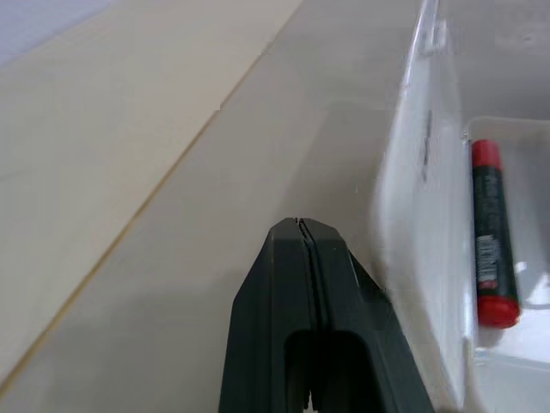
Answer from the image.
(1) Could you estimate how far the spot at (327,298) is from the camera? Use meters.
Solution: approximately 0.061 m
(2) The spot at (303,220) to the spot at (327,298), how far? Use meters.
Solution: approximately 0.022 m
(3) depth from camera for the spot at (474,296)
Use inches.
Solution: approximately 5.1 in
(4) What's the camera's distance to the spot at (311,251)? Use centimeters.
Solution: approximately 6.9 cm
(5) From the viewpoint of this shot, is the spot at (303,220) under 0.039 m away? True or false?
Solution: false
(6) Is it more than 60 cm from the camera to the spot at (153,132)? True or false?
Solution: false
